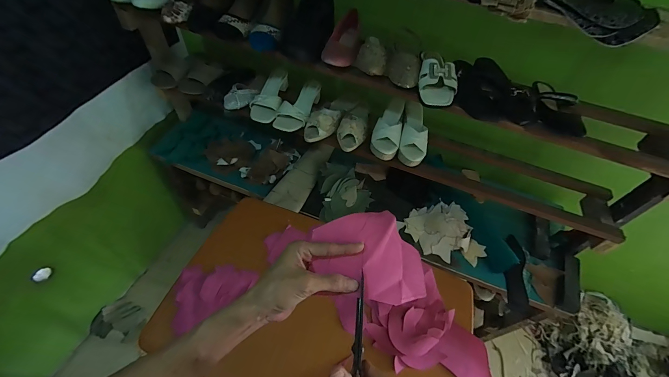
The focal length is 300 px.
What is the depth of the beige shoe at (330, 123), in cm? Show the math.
Edge pixels: (303, 132), (356, 103)
Actual span parallel to the image plane: about 19.1 cm
Span in pixels = sqrt((356 - 303)^2 + (132 - 103)^2) = 60 px
Depth = focal length * actual span / span in pixels = 300 * 19.1 / 60 = 95.5 cm
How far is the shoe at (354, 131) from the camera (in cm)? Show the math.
Edge pixels: (363, 105), (343, 151)
Actual span parallel to the image plane: about 15.7 cm
Span in pixels = sqrt((363 - 343)^2 + (151 - 105)^2) = 50 px
Depth = focal length * actual span / span in pixels = 300 * 15.7 / 50 = 94.2 cm
